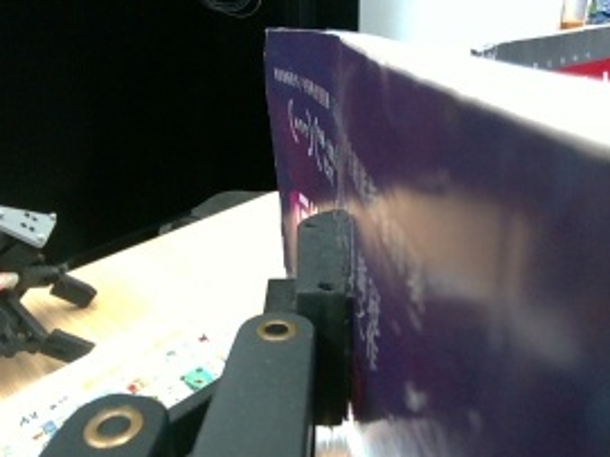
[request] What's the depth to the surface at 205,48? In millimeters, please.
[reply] That's 1572 millimeters.
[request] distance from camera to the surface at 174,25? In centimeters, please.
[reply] 147.9 centimeters, roughly.
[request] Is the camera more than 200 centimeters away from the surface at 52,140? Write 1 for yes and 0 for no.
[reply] 0
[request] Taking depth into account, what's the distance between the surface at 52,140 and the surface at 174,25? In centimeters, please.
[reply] Estimated: 49.5 centimeters.
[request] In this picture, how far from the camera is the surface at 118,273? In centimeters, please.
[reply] I'd estimate 57.8 centimeters.
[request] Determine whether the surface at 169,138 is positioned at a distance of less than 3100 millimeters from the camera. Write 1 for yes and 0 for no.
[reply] 1
